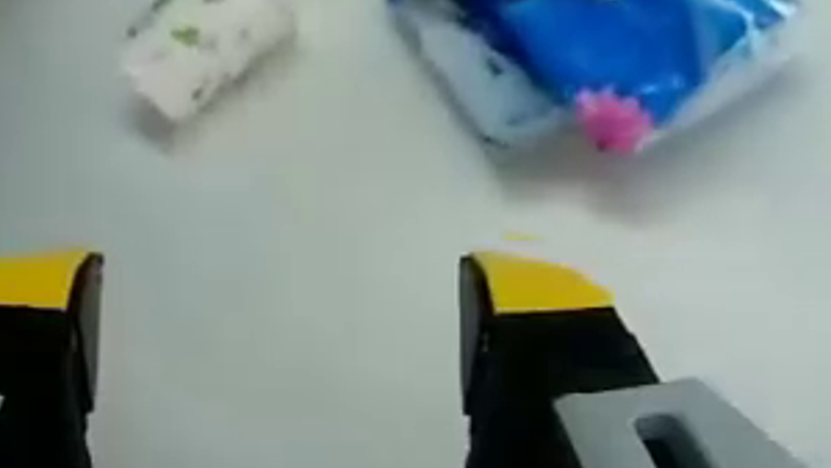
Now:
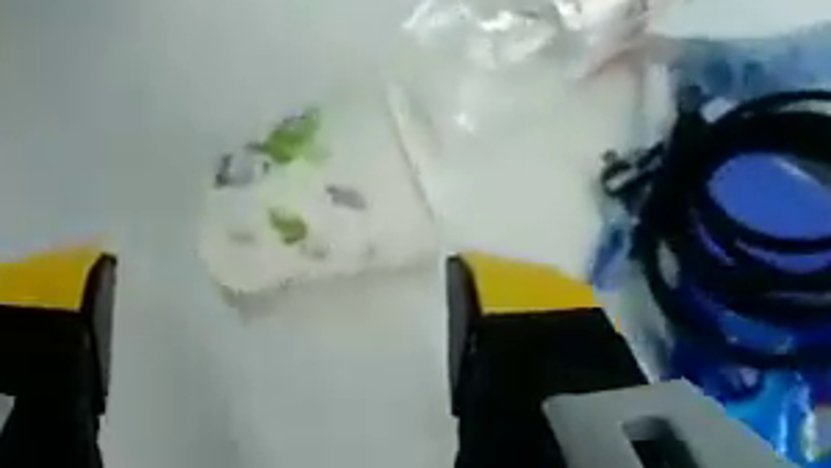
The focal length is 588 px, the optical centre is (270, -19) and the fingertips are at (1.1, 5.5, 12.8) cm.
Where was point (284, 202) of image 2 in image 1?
[178, 21]
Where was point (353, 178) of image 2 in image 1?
out of view
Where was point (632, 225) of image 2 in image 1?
out of view
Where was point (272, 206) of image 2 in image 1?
[171, 27]
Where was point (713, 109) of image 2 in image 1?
out of view
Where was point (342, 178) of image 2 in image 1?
out of view
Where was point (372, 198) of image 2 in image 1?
out of view
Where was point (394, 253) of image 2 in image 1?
[259, 32]
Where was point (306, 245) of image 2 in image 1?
[200, 42]
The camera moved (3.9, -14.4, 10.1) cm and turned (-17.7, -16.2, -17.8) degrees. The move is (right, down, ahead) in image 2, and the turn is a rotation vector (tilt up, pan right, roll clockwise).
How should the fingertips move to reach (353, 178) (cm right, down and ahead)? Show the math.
In image 1: out of view, so can't triangulate
Depth ≈ 17.1 cm
Right of the camera ≈ 2.5 cm
Down from the camera ≈ 6.0 cm
From the fingertips = (right, down, depth) − fingertips = (2.5, 6.0, 17.1) − (1.1, 5.5, 12.8) = (1.4, 0.5, 4.3) cm
Between the fingers? no
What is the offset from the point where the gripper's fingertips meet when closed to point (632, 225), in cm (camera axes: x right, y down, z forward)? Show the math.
In image 1: out of view, so can't triangulate
Depth ≈ 16.5 cm
Right of the camera ≈ 12.7 cm
Down from the camera ≈ 8.6 cm
From the fingertips = (right, down, depth) − fingertips = (12.7, 8.6, 16.5) − (1.1, 5.5, 12.8) = (11.6, 3.1, 3.7) cm
Between the fingers? no
